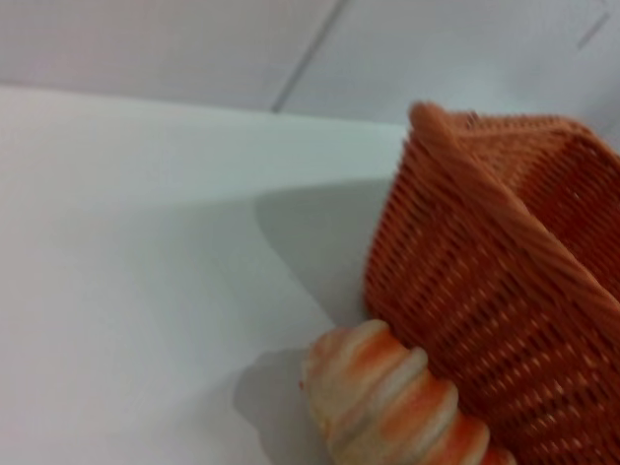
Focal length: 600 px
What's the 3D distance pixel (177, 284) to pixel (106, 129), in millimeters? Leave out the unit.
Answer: 95
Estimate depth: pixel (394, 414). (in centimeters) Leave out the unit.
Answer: 19.7
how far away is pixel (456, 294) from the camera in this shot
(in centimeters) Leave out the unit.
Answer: 24.1
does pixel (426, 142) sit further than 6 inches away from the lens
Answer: Yes
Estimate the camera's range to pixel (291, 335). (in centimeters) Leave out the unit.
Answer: 25.6
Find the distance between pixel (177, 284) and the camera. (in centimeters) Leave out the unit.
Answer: 24.1
